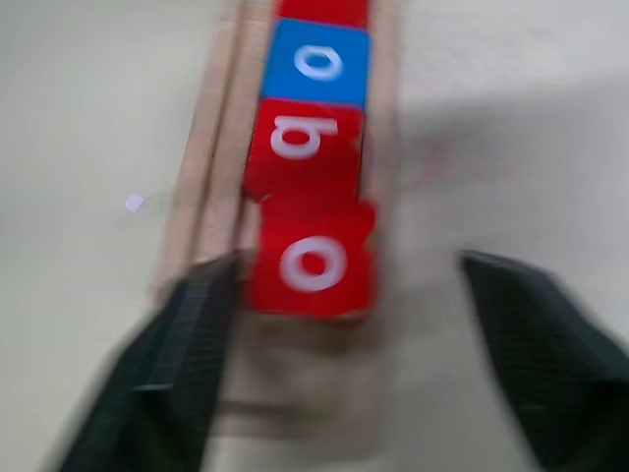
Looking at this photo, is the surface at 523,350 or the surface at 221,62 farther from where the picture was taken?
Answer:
the surface at 221,62
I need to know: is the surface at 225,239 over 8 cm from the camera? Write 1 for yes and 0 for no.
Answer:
1
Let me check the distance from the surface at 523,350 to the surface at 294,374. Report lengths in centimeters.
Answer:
5.3 cm
